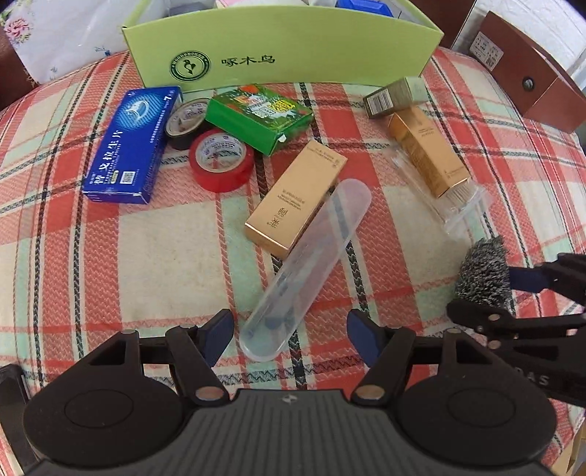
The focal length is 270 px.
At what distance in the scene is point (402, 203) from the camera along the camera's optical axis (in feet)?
0.666

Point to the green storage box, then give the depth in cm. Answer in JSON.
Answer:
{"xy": [282, 48], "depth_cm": 18.5}

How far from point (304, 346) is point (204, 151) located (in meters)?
0.153

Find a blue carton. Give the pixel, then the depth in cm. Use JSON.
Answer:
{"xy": [132, 143], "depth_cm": 17.3}

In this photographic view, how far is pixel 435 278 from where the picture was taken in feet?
0.614

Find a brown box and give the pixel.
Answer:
(531, 88)

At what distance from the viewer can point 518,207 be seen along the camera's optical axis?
0.743ft

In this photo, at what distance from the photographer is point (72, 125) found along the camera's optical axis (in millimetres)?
193

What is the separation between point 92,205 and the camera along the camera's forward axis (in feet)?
0.576

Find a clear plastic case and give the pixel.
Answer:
(308, 271)

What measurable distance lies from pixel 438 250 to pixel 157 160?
23.1 cm

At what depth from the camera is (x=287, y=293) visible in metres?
0.171

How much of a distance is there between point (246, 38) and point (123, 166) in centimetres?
13.9

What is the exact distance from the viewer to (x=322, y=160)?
0.177 m

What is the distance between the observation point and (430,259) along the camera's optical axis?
0.627 ft

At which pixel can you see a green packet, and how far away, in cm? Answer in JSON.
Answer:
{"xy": [260, 115], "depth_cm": 17.0}

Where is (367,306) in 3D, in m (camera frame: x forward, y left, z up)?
(0.175, -0.052, -0.039)

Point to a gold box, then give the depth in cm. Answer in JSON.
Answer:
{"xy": [297, 198], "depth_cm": 16.6}

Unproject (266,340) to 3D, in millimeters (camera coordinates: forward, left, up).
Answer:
(161, 14, -57)

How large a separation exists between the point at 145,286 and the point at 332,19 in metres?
0.245

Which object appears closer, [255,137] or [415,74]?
[255,137]

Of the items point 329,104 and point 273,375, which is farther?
point 329,104

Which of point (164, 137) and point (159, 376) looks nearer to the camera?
point (159, 376)
